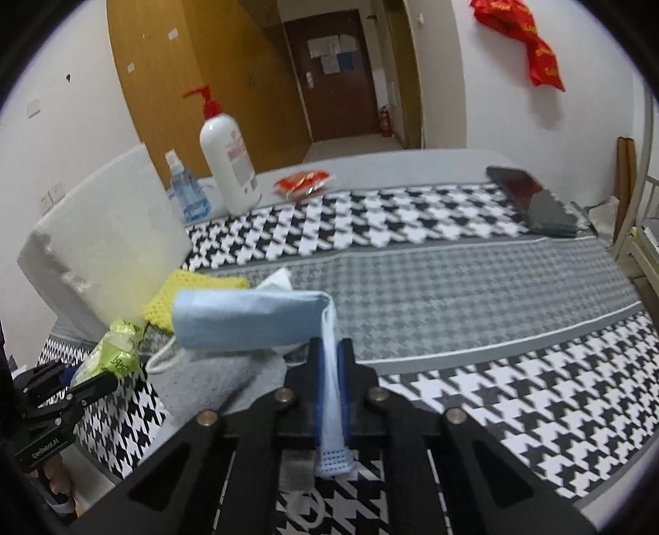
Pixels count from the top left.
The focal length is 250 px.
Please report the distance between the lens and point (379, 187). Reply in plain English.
The scene depth at point (379, 187) is 30.4 cm.
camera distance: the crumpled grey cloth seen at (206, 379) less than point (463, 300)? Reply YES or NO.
YES
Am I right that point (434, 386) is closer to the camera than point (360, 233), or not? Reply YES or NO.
YES
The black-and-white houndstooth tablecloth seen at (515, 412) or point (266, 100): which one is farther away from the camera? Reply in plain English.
Given the black-and-white houndstooth tablecloth seen at (515, 412) and point (266, 100), the farther one from the lens is point (266, 100).
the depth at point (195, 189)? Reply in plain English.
The depth of point (195, 189) is 34.6 cm.
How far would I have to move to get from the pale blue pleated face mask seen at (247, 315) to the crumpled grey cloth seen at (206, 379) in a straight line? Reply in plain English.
From the pale blue pleated face mask seen at (247, 315) to the crumpled grey cloth seen at (206, 379) it is 4.9 cm.
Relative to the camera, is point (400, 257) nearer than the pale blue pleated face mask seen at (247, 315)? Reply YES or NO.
NO
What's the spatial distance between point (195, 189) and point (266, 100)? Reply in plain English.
The distance of point (195, 189) from point (266, 100) is about 196.6 cm.
